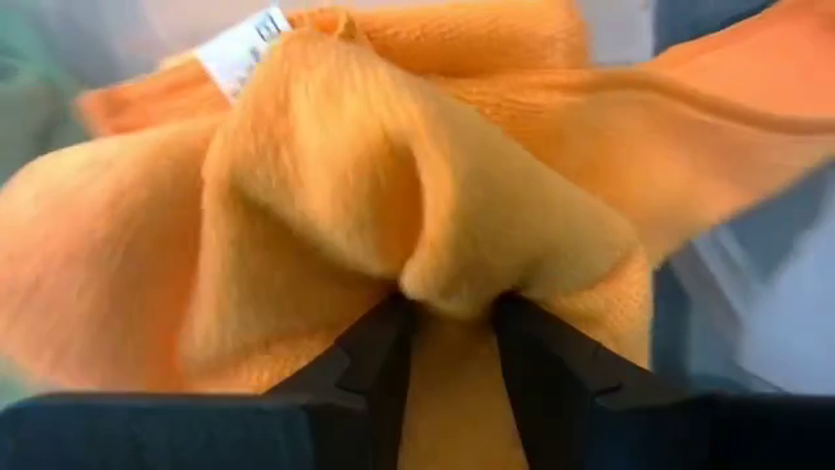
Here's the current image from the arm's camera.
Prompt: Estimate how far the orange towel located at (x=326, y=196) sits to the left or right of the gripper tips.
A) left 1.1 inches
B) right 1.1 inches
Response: A

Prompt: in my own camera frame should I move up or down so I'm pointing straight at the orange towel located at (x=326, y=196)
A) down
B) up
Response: B

